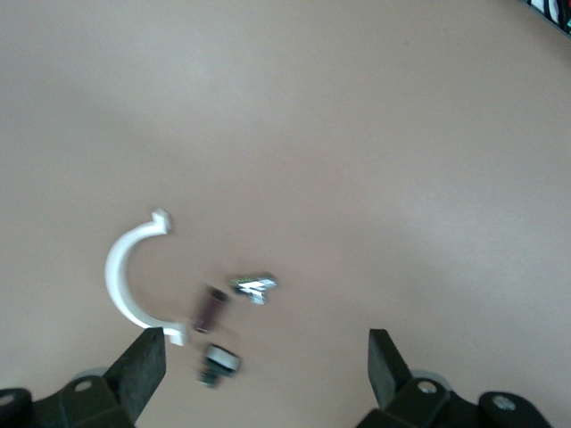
**Question:** Checking: how far is point (163, 96) from my camera right now? Measure in centimeters. Tell me briefly.
**Answer:** Around 47.0cm.

**Question:** depth from camera for point (207, 49)
Measure in centimeters. Tell me briefly.
**Answer:** Estimated at 45.8cm.

**Question:** Give a pixel on the white clamp, and its distance along the optical axis in centimeters.
**Answer:** (125, 285), 52.0cm

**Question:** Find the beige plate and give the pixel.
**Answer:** I don't see a beige plate.

